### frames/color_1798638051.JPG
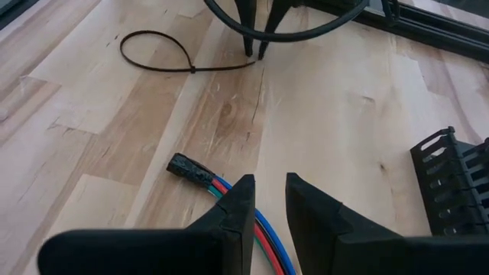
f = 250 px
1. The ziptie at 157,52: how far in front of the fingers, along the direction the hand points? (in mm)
approx. 189 mm
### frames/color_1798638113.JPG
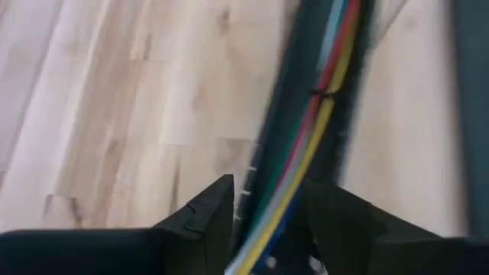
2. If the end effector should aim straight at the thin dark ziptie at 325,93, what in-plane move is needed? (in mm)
right by 48 mm and up by 22 mm
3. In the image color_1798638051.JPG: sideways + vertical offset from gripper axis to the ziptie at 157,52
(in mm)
left by 109 mm and up by 50 mm
